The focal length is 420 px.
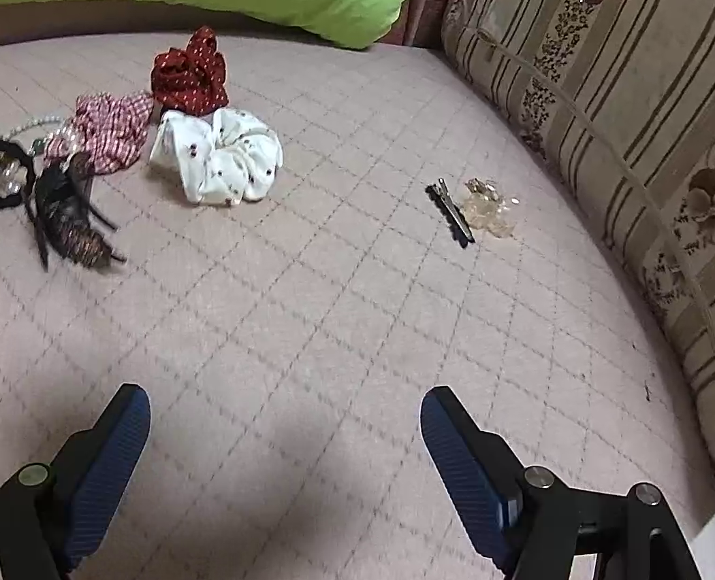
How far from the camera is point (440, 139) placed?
0.390 meters

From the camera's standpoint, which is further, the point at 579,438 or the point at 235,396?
the point at 579,438

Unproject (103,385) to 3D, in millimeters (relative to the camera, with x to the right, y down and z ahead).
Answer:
(-117, 47, 166)

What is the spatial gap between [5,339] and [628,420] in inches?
15.03

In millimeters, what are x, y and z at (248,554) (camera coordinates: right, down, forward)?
(-40, 110, 143)

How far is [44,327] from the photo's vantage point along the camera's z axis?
17.1cm

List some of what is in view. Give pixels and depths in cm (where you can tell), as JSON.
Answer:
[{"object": "clear ornament", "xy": [470, 211]}, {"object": "striped bolster", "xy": [668, 136]}, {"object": "dark comb clip", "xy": [75, 217], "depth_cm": 18.3}]

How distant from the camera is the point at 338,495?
169 millimetres

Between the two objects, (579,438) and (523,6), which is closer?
(579,438)

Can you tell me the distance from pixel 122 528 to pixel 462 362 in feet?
0.624

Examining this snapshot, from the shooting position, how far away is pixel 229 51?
1.357ft

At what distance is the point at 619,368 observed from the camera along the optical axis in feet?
0.858

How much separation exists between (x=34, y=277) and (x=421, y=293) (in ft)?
0.763

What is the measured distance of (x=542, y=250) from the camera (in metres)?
0.322

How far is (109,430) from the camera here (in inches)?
3.00

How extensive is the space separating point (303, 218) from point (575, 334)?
0.684ft

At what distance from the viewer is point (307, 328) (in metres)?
0.220

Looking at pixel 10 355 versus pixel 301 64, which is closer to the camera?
pixel 10 355
